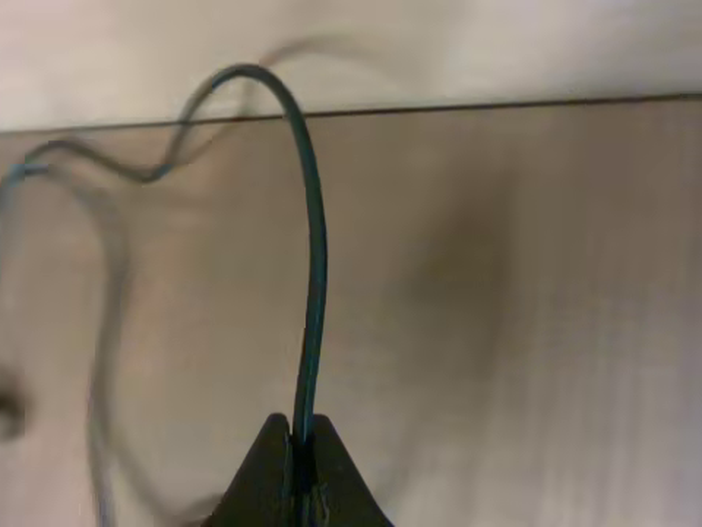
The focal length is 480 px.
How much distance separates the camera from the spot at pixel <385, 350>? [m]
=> Approx. 0.143 m
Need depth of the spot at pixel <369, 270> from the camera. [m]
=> Approx. 0.152 m
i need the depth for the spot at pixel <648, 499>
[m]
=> Approx. 0.113 m
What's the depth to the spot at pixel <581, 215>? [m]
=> Approx. 0.135 m
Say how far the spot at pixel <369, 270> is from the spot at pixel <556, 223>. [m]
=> Approx. 0.054 m
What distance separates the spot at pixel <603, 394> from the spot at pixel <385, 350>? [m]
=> Approx. 0.056 m
